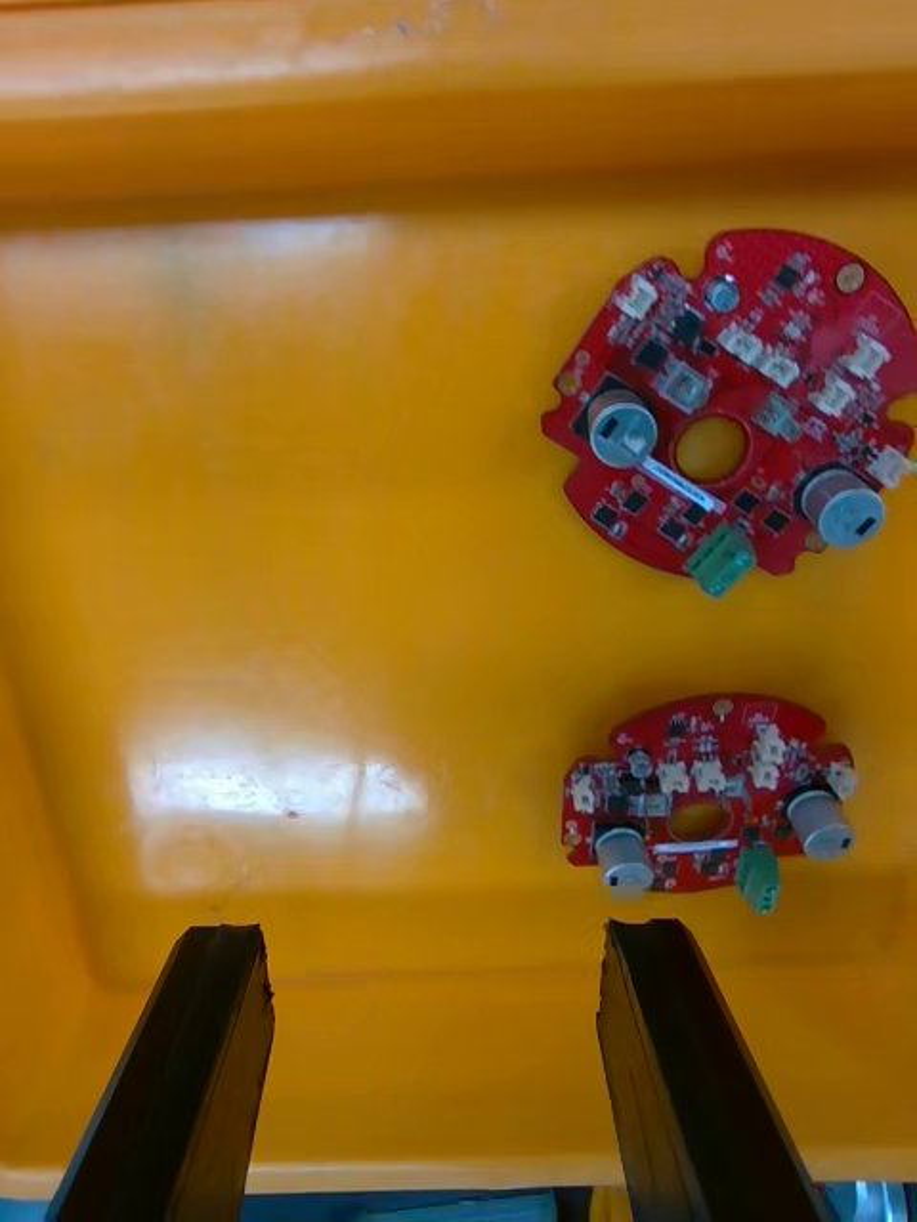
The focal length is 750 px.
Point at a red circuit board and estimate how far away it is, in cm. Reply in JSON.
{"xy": [797, 325], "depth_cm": 18.1}
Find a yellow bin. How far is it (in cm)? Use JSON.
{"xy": [287, 548], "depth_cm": 21.9}
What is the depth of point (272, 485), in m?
0.211
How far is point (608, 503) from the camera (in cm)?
20.8
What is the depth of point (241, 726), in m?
0.243
